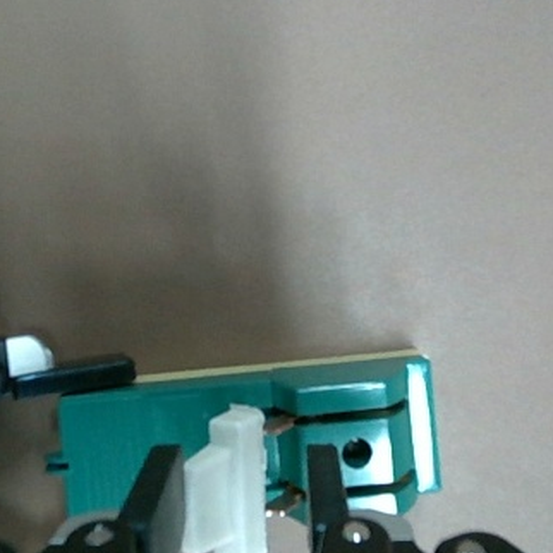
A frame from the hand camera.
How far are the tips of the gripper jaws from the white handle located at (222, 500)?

Roughly 0.2in.

